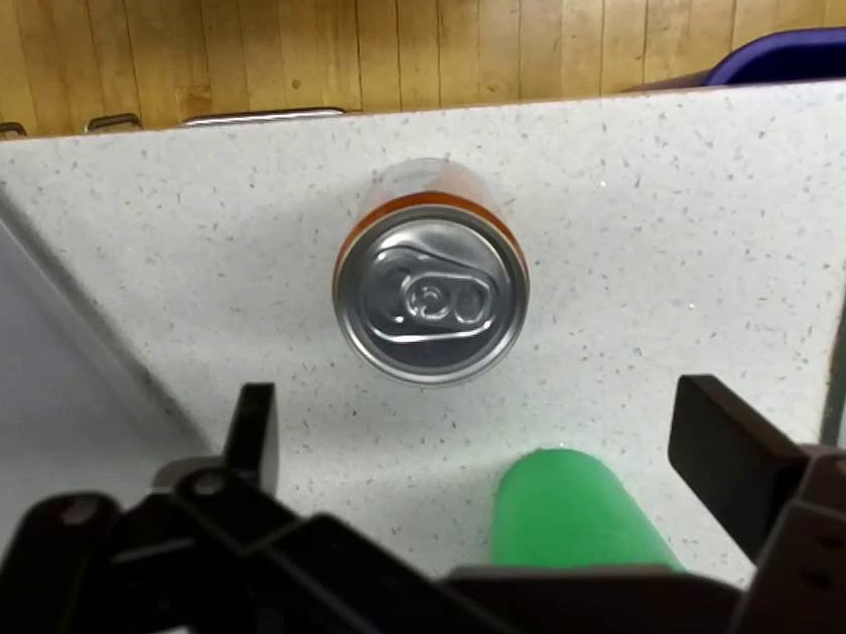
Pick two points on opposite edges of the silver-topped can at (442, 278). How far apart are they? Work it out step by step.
True size ≈ 5.4 cm
Opposite edges: (350, 233), (523, 318)
Size in pixels = √((523 - 350)² + (318 - 233)²) = 193 px
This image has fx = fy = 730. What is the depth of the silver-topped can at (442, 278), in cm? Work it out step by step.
Depth = focal length × true size / size in pixels = 730 × 5.4 / 193 = 20.4 cm
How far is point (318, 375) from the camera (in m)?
0.33
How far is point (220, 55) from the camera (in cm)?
111.8
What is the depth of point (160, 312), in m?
0.33
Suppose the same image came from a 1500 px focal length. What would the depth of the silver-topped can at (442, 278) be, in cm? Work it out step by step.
Depth = focal length × true size / size in pixels = 1500 × 5.4 / 193 = 42.0 cm
